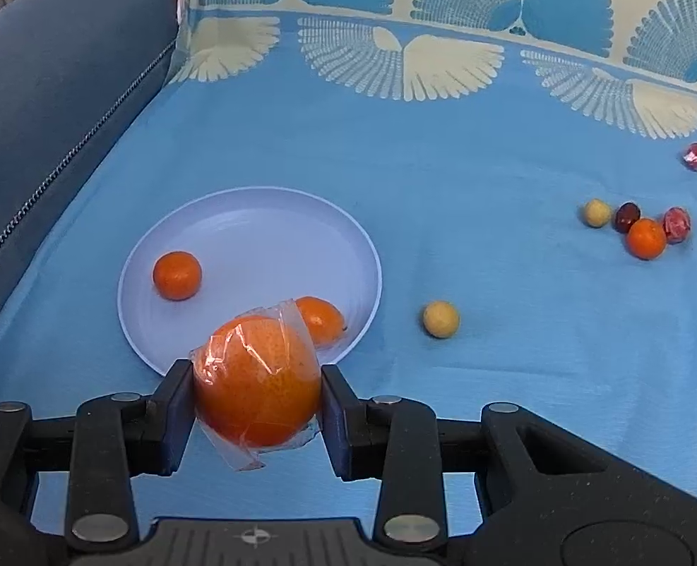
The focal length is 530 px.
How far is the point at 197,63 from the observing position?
648 mm

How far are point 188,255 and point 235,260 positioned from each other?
0.042 meters

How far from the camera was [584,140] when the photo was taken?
0.532 metres

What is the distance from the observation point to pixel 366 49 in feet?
2.104

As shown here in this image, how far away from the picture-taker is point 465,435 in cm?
9.6

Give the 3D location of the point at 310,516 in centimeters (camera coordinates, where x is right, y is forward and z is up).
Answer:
(-1.9, 30.3, -14.4)

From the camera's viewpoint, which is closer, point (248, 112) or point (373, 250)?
point (373, 250)

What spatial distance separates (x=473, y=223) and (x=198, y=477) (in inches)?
12.11

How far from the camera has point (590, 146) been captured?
0.526 metres

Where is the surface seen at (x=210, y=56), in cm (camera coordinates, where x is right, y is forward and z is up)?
(-18.0, 65.4, 30.9)

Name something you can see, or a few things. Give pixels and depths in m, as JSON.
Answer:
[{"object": "pale yellow round fruit", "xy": [441, 319], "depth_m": 0.379}, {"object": "pale blue plate", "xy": [263, 224], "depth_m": 0.447}, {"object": "bare tangerine", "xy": [178, 274], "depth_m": 0.387}, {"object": "plastic-wrapped orange", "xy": [257, 380], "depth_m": 0.123}]

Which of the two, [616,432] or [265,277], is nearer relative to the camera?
[616,432]

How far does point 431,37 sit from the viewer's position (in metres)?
0.644

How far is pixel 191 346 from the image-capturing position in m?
0.374

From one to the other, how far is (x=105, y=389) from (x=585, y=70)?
66.8cm

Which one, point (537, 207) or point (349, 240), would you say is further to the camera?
point (537, 207)

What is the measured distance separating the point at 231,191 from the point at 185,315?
0.400 feet

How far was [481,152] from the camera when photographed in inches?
20.55
